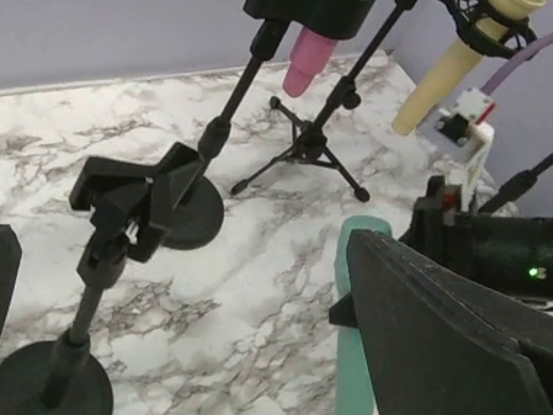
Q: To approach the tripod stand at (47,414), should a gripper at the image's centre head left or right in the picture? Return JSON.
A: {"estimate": "left"}
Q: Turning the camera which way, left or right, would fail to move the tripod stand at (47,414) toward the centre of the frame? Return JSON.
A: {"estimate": "right"}
